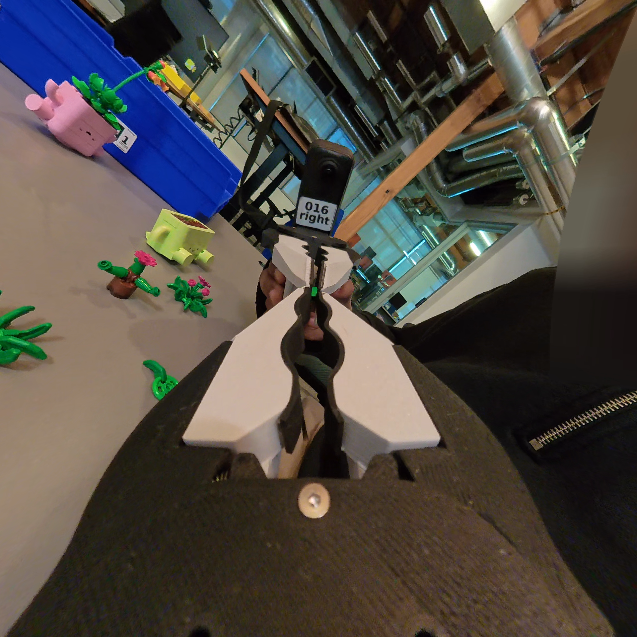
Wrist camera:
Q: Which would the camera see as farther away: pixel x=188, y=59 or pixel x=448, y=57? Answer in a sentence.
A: Pixel x=188, y=59 is more distant.
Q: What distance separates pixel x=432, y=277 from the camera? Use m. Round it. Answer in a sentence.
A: The depth is 4.5 m.
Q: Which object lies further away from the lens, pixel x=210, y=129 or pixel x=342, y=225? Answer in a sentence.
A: It's pixel x=210, y=129.
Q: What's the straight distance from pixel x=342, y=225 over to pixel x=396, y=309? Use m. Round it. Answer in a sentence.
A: That's roughly 2.3 m.
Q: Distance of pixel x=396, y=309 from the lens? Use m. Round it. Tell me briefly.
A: Roughly 4.6 m from the viewpoint.
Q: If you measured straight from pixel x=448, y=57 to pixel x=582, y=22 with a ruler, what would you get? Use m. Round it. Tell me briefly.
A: 0.9 m
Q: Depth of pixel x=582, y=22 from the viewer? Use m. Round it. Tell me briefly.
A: Roughly 1.8 m from the viewpoint.
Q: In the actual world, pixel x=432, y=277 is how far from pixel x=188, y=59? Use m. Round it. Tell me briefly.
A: 5.0 m or so.
